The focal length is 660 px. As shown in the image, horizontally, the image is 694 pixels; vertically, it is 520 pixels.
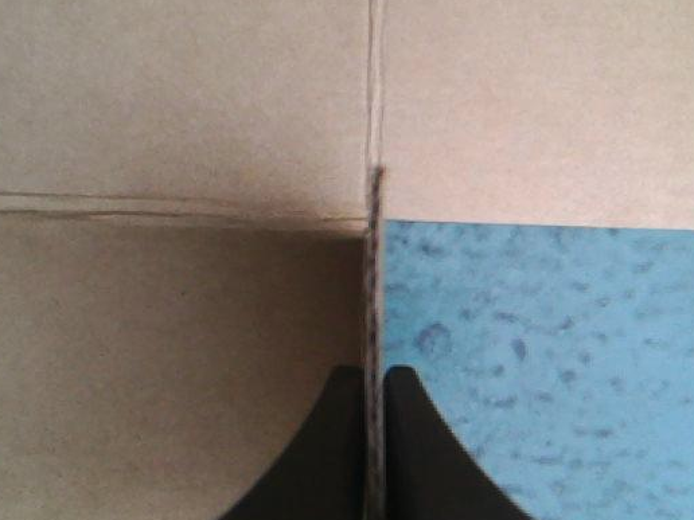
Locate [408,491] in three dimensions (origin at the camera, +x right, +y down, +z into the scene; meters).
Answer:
(0.007, 0.028, 0.080)

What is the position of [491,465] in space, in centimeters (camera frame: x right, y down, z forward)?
(3.9, 5.5, 18.0)

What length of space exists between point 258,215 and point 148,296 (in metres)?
0.032

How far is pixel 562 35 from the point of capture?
0.175 m

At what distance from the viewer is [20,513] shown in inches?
6.13

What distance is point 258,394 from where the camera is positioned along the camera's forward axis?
0.539 feet

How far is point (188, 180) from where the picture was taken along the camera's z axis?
159 millimetres

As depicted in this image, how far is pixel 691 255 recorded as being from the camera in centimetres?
18.8

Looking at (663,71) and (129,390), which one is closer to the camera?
(129,390)

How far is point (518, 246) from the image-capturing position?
6.98 inches

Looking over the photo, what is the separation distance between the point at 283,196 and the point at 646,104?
0.103 meters

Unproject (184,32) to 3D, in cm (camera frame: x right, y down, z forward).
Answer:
(-3.8, -5.4, 15.7)

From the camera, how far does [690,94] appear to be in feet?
0.599

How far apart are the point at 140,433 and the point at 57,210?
55 mm

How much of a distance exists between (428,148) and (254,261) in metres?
0.053

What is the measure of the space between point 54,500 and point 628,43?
0.605ft

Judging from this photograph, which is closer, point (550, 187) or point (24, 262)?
point (24, 262)

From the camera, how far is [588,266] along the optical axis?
0.596 feet

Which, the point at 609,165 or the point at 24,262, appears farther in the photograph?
the point at 609,165

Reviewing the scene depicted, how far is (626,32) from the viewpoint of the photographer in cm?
17.8
